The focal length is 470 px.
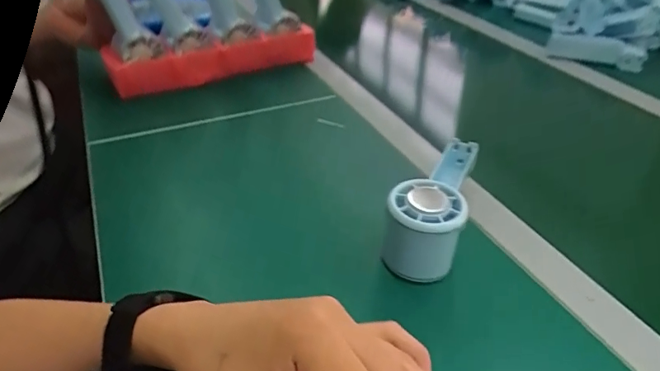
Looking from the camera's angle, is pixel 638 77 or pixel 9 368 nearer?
pixel 9 368

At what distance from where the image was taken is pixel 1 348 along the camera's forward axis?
0.306 metres

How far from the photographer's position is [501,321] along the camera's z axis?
0.416 metres

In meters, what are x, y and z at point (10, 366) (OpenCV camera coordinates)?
(-0.209, 0.119, 0.306)

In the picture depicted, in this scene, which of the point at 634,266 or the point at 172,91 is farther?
the point at 634,266

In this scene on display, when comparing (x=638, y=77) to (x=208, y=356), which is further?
(x=638, y=77)

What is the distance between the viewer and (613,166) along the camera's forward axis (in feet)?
3.098

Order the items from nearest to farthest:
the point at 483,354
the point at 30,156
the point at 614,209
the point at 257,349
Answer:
the point at 257,349 → the point at 483,354 → the point at 30,156 → the point at 614,209

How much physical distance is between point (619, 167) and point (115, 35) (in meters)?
0.937

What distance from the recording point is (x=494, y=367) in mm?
432

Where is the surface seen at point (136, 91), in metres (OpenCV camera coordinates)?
(-0.242, -0.118, 0.586)

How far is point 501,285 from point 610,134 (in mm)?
634

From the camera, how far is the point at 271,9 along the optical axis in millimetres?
663

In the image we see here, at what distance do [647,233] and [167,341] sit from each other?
3.661 feet

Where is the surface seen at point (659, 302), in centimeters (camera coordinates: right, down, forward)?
(75.8, 26.8, 107.4)

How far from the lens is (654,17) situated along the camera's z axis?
2.363 feet

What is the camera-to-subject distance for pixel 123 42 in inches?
22.72

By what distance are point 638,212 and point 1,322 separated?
112.6 cm

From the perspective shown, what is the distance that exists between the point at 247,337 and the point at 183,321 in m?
0.050

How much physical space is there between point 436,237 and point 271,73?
1.213ft

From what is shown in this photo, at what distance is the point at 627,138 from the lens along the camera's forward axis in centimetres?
86.3

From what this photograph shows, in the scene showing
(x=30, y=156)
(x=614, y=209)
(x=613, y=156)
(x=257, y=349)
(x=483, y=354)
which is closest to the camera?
(x=257, y=349)

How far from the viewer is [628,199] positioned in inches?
39.44
